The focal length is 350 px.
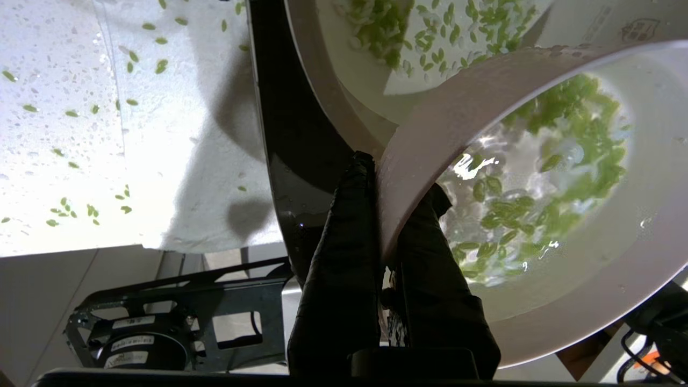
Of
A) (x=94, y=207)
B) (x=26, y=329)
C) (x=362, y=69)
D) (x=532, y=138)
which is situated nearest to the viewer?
(x=532, y=138)

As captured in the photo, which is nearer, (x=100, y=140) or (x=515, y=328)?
(x=515, y=328)

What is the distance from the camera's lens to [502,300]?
0.18 metres

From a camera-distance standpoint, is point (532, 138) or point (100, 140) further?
point (100, 140)

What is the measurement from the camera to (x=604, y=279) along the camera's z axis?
0.576ft

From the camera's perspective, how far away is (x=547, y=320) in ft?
0.59

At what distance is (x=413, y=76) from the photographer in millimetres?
255

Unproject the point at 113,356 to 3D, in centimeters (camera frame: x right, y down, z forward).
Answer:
(-23.4, 16.3, 35.1)

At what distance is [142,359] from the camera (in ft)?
1.13

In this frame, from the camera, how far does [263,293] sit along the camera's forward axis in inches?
16.51

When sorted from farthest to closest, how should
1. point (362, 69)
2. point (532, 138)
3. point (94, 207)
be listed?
point (94, 207), point (362, 69), point (532, 138)

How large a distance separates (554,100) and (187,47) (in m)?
0.26

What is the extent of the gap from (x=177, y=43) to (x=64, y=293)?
2.588 ft

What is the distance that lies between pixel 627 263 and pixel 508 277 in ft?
0.19

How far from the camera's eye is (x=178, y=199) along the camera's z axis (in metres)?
0.35

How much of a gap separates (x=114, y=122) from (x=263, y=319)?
0.28 m

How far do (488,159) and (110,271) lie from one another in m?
1.15

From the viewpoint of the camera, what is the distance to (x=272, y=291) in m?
0.42

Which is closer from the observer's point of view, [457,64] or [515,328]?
[515,328]

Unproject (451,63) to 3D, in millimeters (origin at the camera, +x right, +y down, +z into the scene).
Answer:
(79, -98, 257)

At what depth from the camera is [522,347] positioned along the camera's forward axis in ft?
0.56

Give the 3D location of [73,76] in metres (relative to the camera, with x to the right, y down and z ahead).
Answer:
(-0.214, -0.095, 0.273)

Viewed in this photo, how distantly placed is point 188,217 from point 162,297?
10.5 cm
